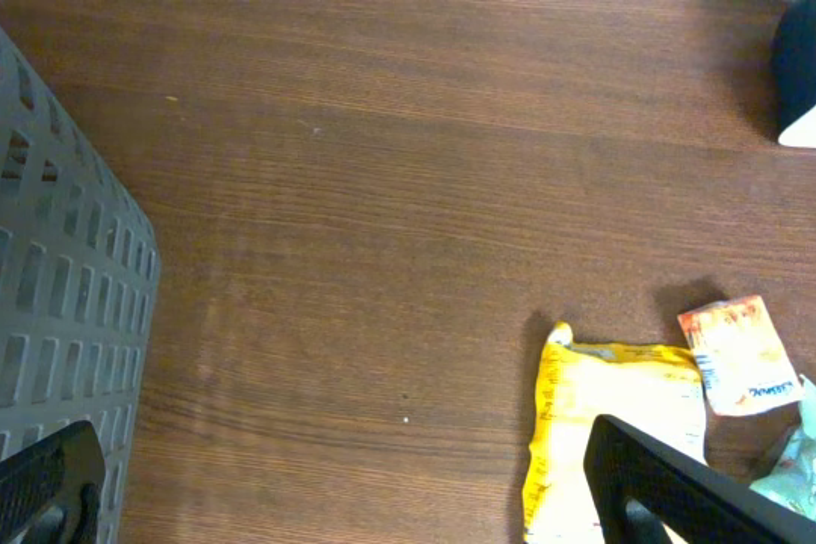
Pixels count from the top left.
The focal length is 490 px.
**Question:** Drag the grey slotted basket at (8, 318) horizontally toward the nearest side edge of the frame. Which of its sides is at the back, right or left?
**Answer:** right

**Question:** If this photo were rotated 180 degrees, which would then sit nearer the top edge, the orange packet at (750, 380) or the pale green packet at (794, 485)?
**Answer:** the pale green packet

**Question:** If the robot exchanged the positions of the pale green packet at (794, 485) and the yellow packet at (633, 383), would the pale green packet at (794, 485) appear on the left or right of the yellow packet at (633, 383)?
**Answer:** left

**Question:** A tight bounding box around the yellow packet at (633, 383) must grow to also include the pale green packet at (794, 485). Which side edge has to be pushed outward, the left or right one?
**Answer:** right

